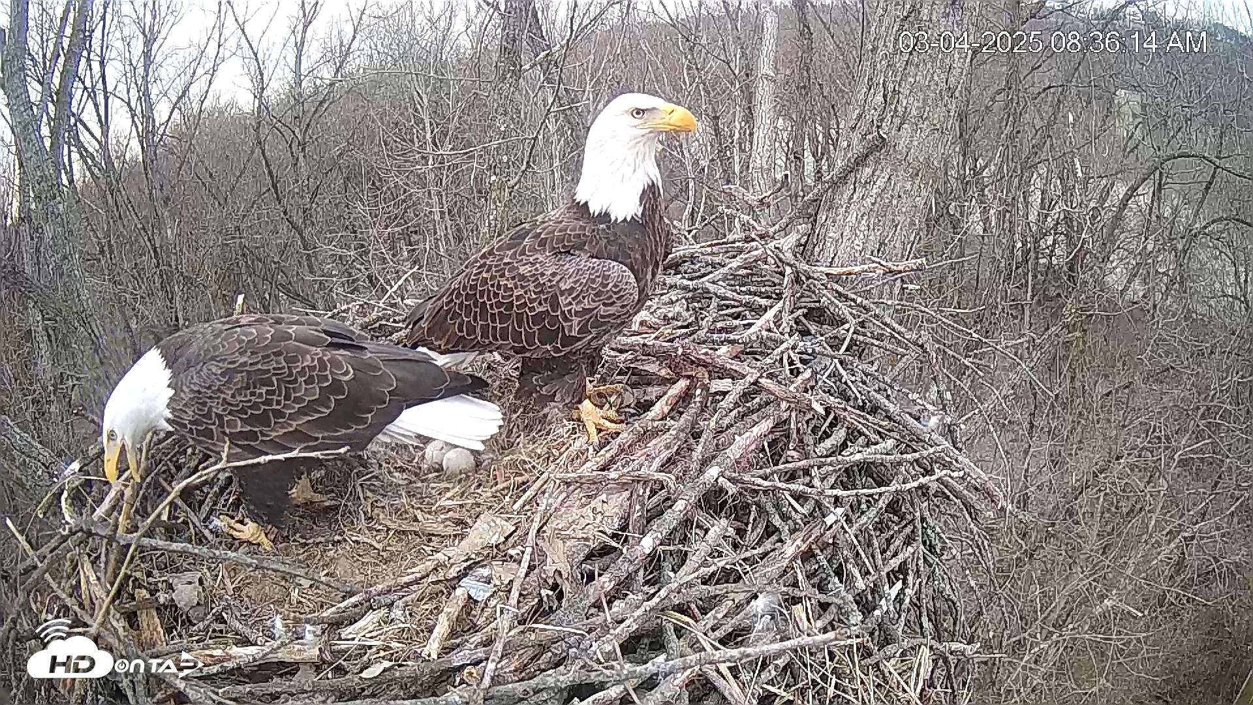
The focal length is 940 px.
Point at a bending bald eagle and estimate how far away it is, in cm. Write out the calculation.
Location: (287, 397)
Edge pixels: (107, 404), (494, 404)
Apparent span = 494 − 107 = 387 px
True span ≈ 74.0 cm
Distance = focal length × true span / apparent span = 940 × 74.0 / 387 = 179.7 cm
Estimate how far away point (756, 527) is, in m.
1.817
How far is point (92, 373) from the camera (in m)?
1.780
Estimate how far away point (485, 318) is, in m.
1.969
